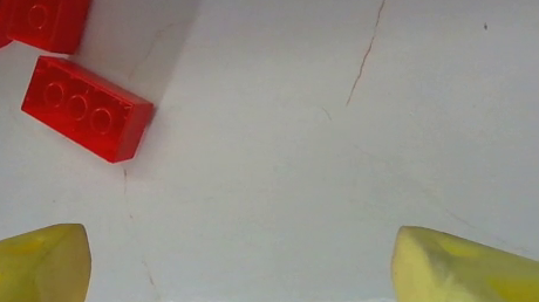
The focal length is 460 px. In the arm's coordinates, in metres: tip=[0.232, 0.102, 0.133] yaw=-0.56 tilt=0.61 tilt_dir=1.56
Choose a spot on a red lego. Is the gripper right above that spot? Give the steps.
Red lego: at (95, 112)
Where the gripper would land: (332, 168)
Gap right in the image ≈ -0.113 m
Gap up in the image ≈ 0.024 m
Image right, in the arm's axes = (cos(yaw), sin(yaw)) = (cos(-0.56), sin(-0.56)) = (0.847, -0.531)
Image up, in the arm's axes = (-sin(yaw), cos(yaw)) = (0.531, 0.847)
Move = gap right · image right + gap up · image up = -0.113 · (0.847, -0.531) + 0.024 · (0.531, 0.847) = (-0.083, 0.080) m
Target = tip + move = (0.232, 0.102) + (-0.083, 0.080) = (0.149, 0.182) m
Distance to move = √((-0.083)² + 0.080²) = 0.115 m
Lined up (within 0.02 m)? 0.115 ≥ 0.02, so no
